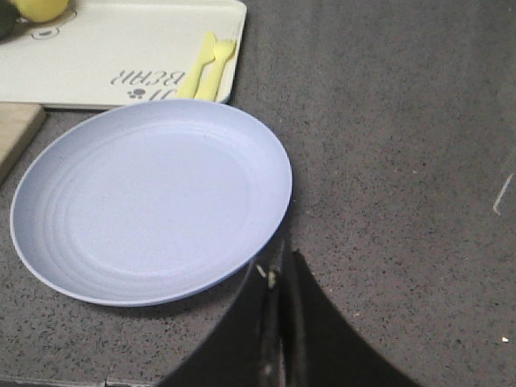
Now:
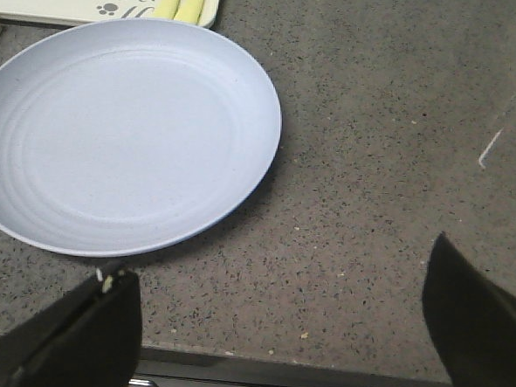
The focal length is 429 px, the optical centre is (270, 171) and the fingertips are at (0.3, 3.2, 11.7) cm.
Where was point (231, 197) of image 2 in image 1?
[250, 247]
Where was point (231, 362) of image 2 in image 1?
out of view
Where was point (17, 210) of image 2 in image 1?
[61, 270]
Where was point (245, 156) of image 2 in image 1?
[261, 211]
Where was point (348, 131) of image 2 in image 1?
[354, 183]
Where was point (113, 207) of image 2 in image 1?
[146, 262]
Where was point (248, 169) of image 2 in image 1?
[264, 222]
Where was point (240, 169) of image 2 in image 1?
[257, 222]
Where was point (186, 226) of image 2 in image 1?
[211, 275]
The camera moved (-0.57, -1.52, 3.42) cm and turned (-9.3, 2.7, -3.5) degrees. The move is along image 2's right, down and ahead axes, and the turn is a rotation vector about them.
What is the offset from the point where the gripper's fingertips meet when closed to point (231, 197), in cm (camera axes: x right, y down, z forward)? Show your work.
Same point in image 1: (250, 247)
Lens distortion: small
With the camera's turn undone = (250, 247) rotated by (9.3, -2.7, 3.5) degrees = (228, 175)
Disparity in y = 175 - 197 = -22 px
Pixels from centre = 175 - 171 = 4 px
Depth = (focal length * move down - pixels from centre * move ahead) / disparity = (429 * (-1.52) - 4 * 3.42) / (-22) = (-652.08 - 13.68) / (-22) = -665.76 / (-22) = 30.3 cm
Right of the camera = (x - centre x) * depth / focal length = (231 - 270) * 30.3 / 429 = -2.8 cm
Down from the camera = (y - centre y) * depth / focal length = (197 - 171) * 30.3 / 429 = 1.8 cm
From the fingertips = (right, down, depth) - fingertips = (-2.8, 1.8, 30.3) - (0.3, 3.2, 11.7) = (-3.1, -1.4, 18.6) cm
Between the fingers? no
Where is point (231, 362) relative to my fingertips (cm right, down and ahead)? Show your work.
Same point in image 1: out of view, so can't triangulate
Estimated depth: about 25.9 cm
Right of the camera = (x - centre x) * depth / focal length = (231 - 270) * 25.9 / 429 = -2.4 cm
Down from the camera = (y - centre y) * depth / focal length = (362 - 171) * 25.9 / 429 = 11.5 cm
From the fingertips = (right, down, depth) - fingertips = (-2.4, 11.5, 25.9) - (0.3, 3.2, 11.7) = (-2.7, 8.3, 14.2) cm
Between the fingers? no
